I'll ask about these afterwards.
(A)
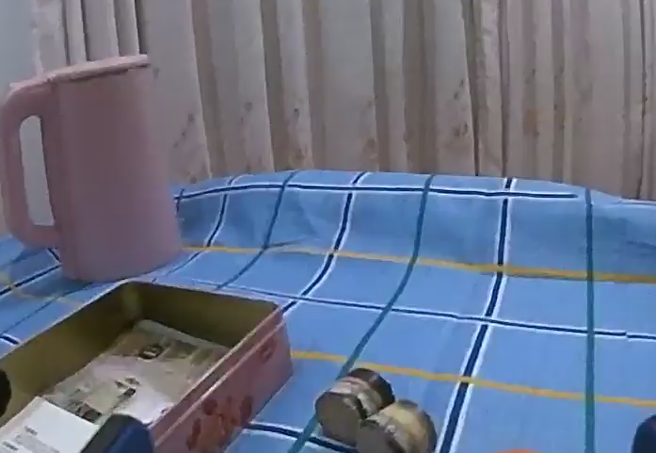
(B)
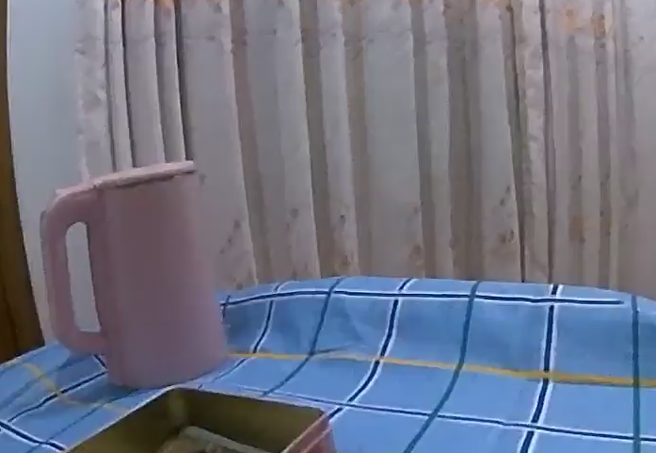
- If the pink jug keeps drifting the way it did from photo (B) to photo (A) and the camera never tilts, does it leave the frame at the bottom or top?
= top
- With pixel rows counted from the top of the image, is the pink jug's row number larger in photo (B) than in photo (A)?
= yes
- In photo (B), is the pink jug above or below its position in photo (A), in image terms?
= below
